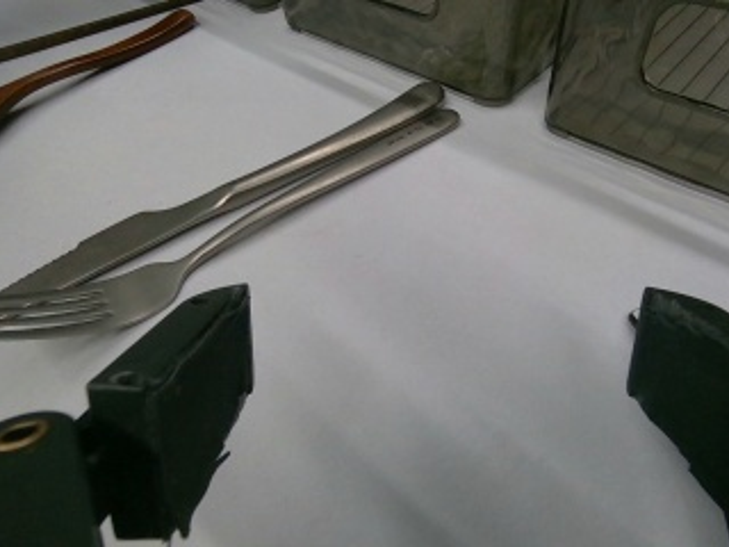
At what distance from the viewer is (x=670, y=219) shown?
166mm

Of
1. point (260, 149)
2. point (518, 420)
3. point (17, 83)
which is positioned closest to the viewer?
point (518, 420)

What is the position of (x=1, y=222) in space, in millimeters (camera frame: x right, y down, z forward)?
(-146, -21, 206)

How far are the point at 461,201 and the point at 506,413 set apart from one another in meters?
0.08

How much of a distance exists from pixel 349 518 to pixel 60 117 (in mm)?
243

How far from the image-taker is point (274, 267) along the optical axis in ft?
0.57

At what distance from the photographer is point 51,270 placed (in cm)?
18.2

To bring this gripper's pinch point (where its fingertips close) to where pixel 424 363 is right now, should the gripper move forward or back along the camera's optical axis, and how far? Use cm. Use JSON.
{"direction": "forward", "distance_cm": 3.1}

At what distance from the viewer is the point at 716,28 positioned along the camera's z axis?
0.789ft

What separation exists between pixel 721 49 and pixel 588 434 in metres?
0.21

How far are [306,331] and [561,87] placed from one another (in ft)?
0.44

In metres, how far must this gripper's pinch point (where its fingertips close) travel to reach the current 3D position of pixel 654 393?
0.05

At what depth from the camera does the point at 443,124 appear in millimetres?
209

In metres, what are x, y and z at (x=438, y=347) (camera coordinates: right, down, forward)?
(0.022, 0.022, 0.146)

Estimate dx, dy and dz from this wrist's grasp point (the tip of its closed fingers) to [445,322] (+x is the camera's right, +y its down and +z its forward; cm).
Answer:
(1.0, 0.8, 3.9)

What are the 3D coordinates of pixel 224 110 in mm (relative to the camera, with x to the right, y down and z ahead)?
(-67, -78, 241)

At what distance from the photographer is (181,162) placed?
217 millimetres

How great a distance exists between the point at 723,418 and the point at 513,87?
18.0cm

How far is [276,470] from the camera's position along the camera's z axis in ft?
0.42

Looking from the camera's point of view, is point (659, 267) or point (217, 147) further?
point (217, 147)

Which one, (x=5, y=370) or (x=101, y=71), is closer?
(x=5, y=370)

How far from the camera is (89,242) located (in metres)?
0.19

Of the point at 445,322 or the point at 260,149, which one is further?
the point at 260,149

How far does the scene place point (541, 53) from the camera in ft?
0.72

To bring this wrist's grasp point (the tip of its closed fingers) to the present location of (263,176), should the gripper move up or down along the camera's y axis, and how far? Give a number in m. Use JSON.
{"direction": "up", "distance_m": 0.045}

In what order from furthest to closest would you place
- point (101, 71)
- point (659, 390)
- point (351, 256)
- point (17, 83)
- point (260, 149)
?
point (101, 71), point (17, 83), point (260, 149), point (351, 256), point (659, 390)

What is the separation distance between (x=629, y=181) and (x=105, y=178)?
213 mm
